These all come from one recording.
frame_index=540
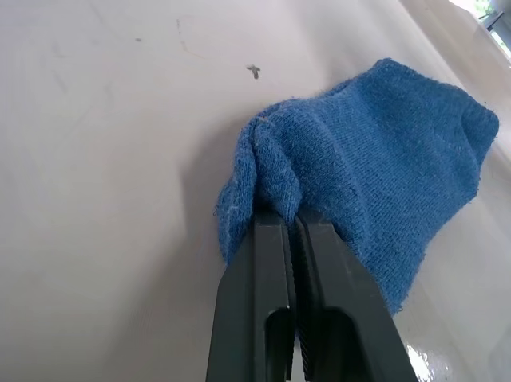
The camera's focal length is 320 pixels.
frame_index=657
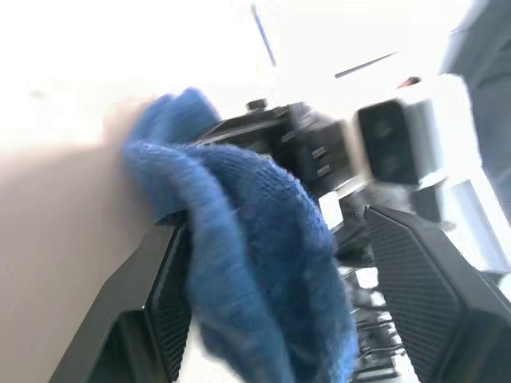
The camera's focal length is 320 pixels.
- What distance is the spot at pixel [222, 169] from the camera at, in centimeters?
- 9 cm.
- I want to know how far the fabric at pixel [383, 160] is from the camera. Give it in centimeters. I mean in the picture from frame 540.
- 13 cm.
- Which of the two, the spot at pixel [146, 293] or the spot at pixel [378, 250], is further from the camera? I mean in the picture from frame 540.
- The spot at pixel [378, 250].
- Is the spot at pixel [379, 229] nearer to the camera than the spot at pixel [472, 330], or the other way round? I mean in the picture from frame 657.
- The spot at pixel [472, 330].
